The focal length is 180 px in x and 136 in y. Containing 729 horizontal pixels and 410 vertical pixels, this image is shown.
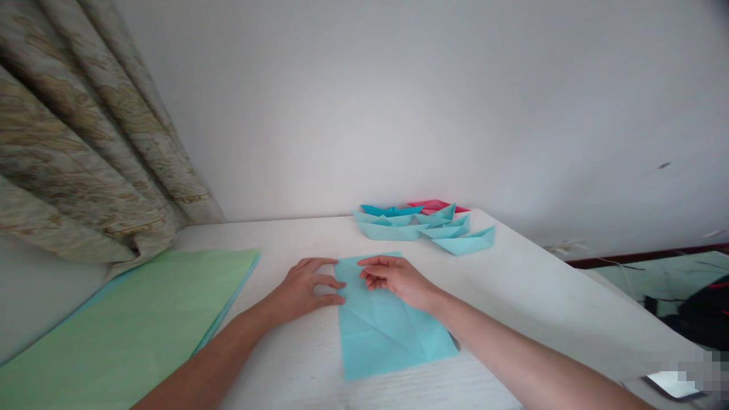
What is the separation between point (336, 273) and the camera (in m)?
0.349

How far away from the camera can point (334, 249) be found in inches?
16.36

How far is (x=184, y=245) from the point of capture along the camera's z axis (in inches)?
17.18

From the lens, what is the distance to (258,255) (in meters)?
0.392

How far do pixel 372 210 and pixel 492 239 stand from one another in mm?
316

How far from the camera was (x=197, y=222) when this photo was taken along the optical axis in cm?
47.9

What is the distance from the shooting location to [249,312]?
23.7 centimetres

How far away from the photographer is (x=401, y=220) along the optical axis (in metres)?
0.489

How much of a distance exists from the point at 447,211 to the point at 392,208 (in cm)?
16.0

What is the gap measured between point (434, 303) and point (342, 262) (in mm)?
193

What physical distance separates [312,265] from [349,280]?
8.0 centimetres

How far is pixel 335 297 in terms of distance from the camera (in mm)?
288

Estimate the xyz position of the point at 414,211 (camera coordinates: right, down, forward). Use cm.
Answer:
(16.7, 4.8, 53.5)

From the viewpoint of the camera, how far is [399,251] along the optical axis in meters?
0.403

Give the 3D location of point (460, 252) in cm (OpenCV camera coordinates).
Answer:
(22.9, 16.0, 39.9)

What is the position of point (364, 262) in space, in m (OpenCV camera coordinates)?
(0.010, 0.158, 0.334)
